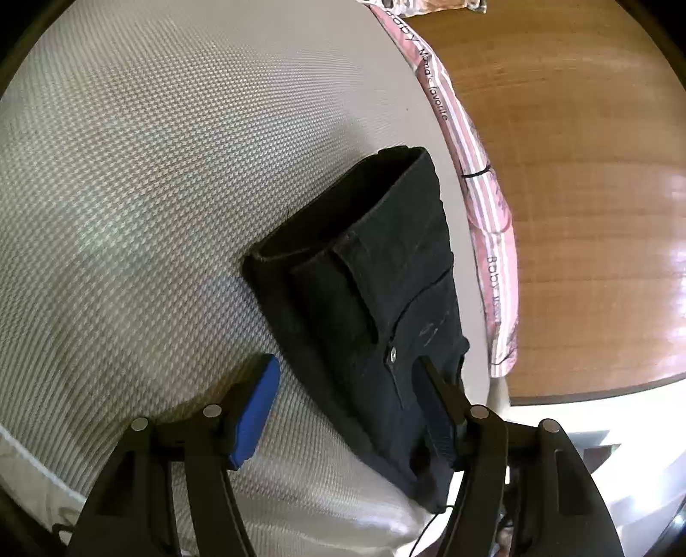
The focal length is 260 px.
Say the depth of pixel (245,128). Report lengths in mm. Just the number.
121
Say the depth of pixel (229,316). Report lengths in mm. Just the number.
112
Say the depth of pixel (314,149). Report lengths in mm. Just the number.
168
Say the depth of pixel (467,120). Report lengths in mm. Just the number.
403
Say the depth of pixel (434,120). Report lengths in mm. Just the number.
409
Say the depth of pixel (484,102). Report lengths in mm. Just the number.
470
